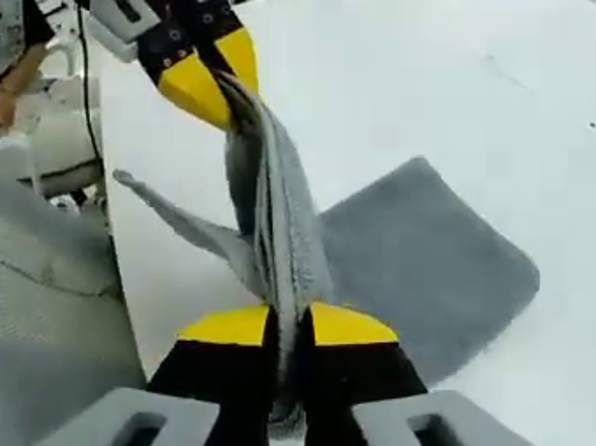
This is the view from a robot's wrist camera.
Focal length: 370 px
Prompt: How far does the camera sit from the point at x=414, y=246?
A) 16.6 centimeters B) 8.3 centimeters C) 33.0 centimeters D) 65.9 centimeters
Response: C

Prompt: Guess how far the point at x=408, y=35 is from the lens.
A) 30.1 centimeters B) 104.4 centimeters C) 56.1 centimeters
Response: C

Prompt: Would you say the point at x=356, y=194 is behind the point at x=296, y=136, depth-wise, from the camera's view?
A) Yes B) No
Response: B

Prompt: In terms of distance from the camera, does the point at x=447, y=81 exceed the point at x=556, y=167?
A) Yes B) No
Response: A

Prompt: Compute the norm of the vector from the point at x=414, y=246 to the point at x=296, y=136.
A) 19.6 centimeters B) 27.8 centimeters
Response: A

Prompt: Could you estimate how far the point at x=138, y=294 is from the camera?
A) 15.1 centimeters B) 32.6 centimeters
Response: B

